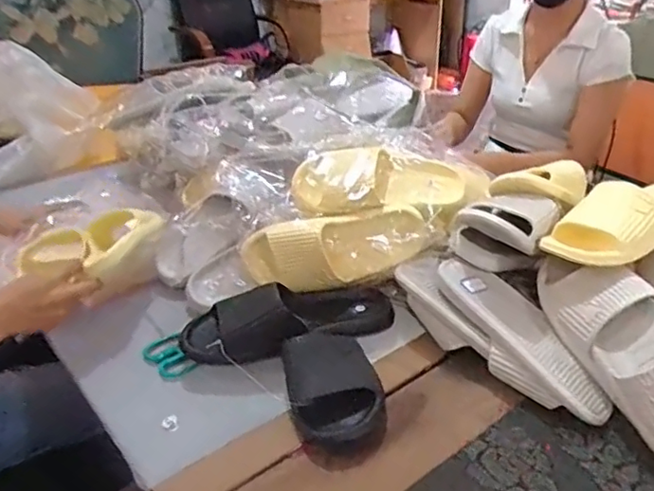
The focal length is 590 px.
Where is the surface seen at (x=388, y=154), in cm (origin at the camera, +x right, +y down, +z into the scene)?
(8.8, -13.0, 85.3)

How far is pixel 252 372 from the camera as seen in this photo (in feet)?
2.440

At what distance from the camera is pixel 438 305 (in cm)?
77.9

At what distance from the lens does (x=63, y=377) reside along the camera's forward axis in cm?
100.3

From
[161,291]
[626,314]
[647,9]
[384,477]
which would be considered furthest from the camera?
[647,9]

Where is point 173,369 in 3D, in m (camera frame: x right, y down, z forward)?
(-0.196, 0.159, 0.762)

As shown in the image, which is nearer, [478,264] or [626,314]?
[626,314]

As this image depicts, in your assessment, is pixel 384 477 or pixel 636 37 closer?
pixel 384 477

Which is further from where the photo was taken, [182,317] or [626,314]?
[182,317]

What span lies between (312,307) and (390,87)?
1245mm

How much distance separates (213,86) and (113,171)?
0.321 m

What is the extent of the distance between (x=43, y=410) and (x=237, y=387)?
1.457 feet

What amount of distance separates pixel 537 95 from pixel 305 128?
2.435 feet

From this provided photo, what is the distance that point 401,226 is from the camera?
80.0cm

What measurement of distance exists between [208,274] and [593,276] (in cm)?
51.7

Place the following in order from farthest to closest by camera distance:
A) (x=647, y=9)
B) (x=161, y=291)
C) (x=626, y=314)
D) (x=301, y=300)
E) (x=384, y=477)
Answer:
(x=647, y=9), (x=161, y=291), (x=301, y=300), (x=626, y=314), (x=384, y=477)

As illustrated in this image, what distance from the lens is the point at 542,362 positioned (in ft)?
2.339

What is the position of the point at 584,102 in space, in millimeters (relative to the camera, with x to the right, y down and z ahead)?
(591, -327, 1363)

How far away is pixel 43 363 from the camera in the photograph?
0.994m

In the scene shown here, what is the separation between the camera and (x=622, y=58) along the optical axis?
4.264 ft

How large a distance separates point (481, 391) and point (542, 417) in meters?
0.077

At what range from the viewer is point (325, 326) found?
769mm

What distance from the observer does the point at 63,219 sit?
999 mm
